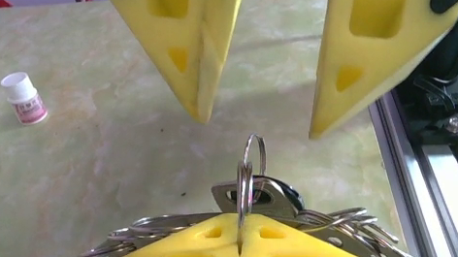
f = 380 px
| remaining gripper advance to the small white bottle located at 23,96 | 0.258 meters. |
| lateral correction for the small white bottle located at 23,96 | Left. |
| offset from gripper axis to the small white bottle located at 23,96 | Left by 0.220 meters, down by 0.118 meters. |
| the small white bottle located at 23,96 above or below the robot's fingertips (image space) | Above. |
